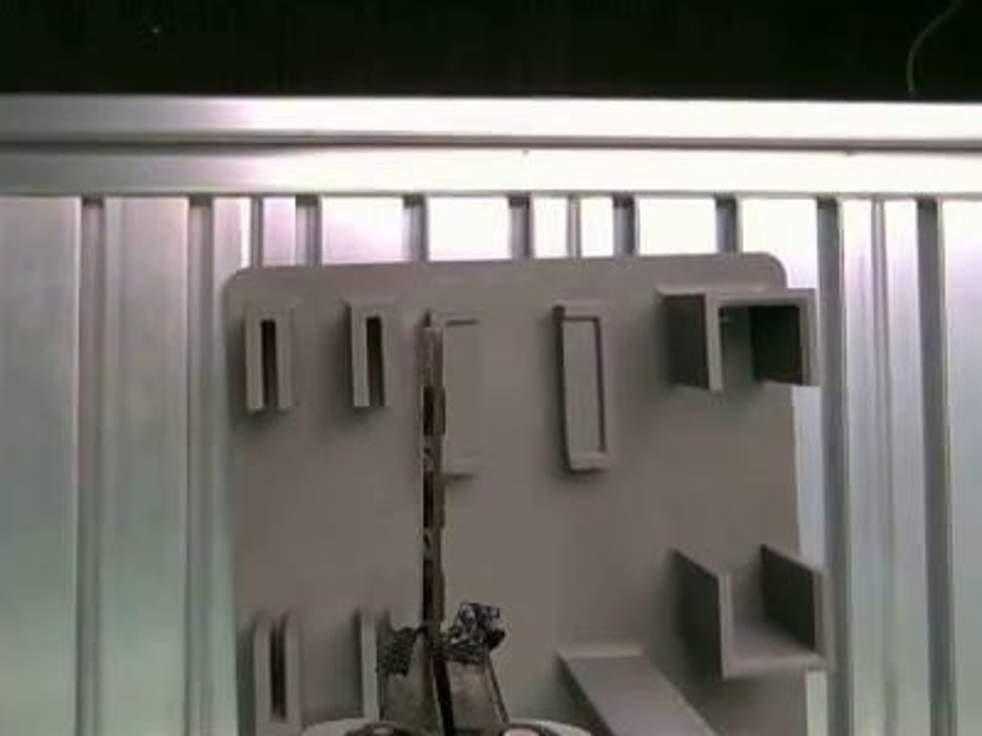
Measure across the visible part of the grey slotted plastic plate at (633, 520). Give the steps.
Actual size: about 20.3 cm
Opposite edges: (238, 526), (794, 509)
Apparent size = sqrt((794 - 238)^2 + (526 - 509)^2) = 556 px
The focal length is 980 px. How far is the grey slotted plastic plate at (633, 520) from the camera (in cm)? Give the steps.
Distance = focal length * actual size / apparent size = 980 * 20.3 / 556 = 35.8 cm
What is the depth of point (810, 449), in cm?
36.5
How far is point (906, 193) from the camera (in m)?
0.37
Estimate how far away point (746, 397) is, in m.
0.36
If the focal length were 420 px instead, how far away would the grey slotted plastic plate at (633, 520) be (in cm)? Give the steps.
Distance = focal length * actual size / apparent size = 420 * 20.3 / 556 = 15.3 cm
